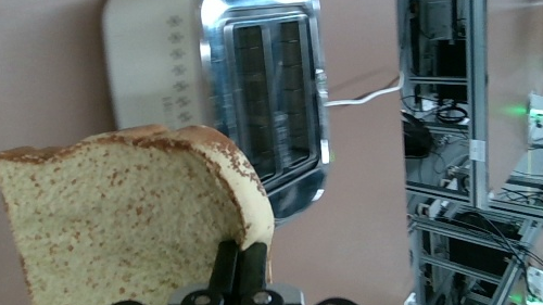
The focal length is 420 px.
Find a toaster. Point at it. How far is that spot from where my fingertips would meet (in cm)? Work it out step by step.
Where the fingertips would meet: pixel (242, 264), depth ≈ 16.4 cm
Toaster: pixel (213, 45), depth ≈ 32.6 cm
Forward = object depth - fingertip depth = 32.6 - 16.4 = 16.2 cm
Right of the fingertips ≈ -3.3 cm
Down from the fingertips ≈ -11.1 cm
Total distance = √(forward² + right² + down²) = √(16.2² + (-3.3)² + (-11.1)²) = 19.9 cm
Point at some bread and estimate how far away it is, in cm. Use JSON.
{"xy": [121, 215], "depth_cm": 16.9}
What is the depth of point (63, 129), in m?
0.422
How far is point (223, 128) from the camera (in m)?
0.340
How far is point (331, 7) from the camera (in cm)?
74.3
